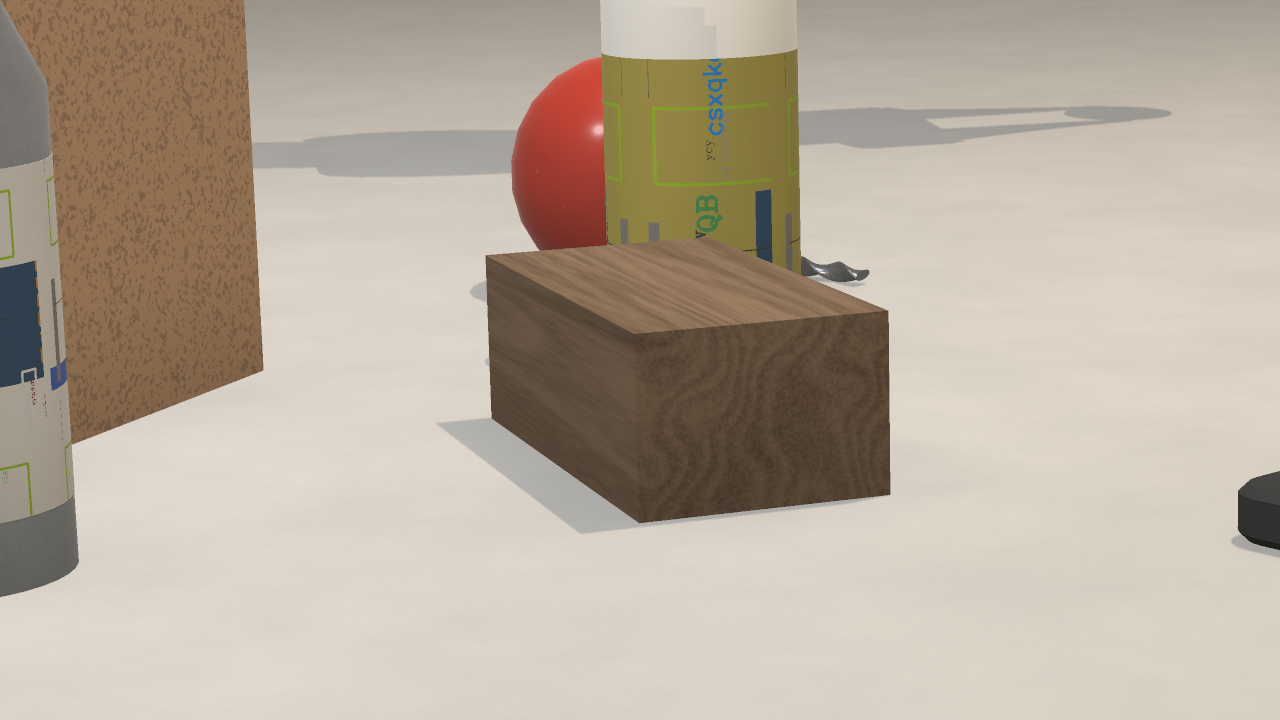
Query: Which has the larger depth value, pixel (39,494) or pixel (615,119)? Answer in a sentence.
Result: It would be pixel (615,119).
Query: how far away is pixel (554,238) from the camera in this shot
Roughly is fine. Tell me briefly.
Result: 89 centimetres.
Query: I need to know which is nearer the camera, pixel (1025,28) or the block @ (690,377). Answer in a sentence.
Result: The block @ (690,377) is nearer.
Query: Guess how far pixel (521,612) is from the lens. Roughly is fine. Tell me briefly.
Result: Looks like 57 centimetres.
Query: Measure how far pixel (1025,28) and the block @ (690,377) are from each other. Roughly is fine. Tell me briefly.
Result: Just about 113 centimetres.
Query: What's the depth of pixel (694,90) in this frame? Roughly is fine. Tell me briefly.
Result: Approximately 77 centimetres.
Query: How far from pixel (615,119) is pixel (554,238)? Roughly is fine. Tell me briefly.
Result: Looks like 11 centimetres.
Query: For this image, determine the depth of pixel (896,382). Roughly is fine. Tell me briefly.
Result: 77 centimetres or so.
